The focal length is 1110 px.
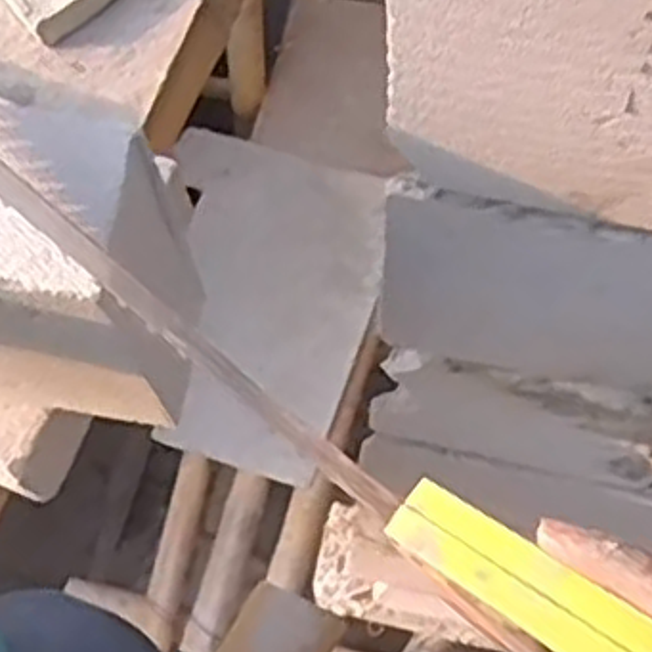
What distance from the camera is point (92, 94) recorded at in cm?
73.3

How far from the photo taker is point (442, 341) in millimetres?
651

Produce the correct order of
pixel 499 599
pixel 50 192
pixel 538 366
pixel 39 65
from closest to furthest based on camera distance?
pixel 499 599
pixel 50 192
pixel 538 366
pixel 39 65

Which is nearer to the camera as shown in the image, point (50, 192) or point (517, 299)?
point (50, 192)

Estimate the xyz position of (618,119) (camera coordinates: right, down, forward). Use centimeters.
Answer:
(10.9, -7.7, 40.7)

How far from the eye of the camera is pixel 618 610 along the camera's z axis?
0.296 meters

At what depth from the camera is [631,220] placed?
1.567 ft

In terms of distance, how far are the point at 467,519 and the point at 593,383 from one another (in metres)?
0.351

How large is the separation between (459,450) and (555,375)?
19.4 cm

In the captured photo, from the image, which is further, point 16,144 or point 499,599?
point 16,144

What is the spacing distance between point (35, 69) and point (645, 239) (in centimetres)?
43.5

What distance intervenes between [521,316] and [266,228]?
1.910m

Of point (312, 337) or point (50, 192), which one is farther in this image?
point (312, 337)

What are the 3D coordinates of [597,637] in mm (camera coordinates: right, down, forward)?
(71, 81, 295)

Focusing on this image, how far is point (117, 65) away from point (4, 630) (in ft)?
1.571

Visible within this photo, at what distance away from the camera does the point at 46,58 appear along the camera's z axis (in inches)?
29.11

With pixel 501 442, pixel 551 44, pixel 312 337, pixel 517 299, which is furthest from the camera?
pixel 312 337

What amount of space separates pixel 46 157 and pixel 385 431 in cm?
46.9

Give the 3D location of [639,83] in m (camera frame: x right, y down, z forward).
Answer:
(0.110, -0.085, 0.383)

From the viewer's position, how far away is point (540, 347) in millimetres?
632

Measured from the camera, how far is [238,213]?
2.451 meters

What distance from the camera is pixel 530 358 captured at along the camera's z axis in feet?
2.126

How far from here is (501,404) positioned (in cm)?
73.6
